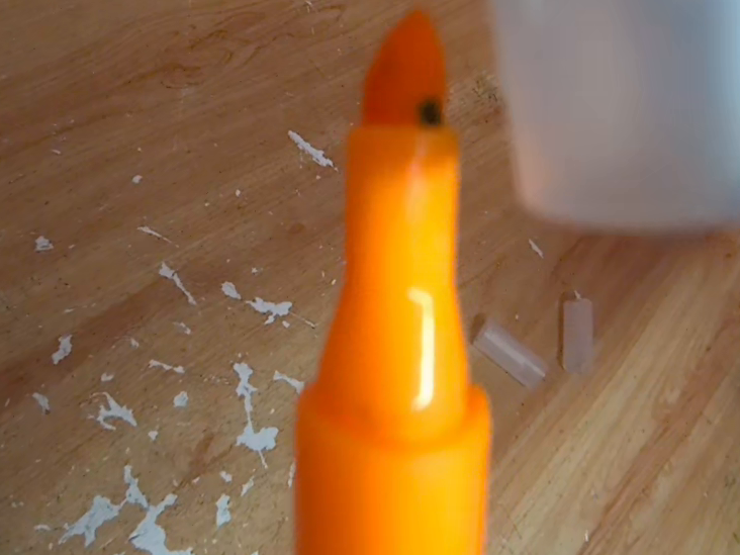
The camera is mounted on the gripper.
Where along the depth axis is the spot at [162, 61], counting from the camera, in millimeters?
346mm
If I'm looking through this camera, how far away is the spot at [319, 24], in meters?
0.402m
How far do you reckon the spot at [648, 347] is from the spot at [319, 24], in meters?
0.260m
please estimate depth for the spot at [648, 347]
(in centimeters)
39.2cm
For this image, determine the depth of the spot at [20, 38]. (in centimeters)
32.0cm
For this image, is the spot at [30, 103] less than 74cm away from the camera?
yes
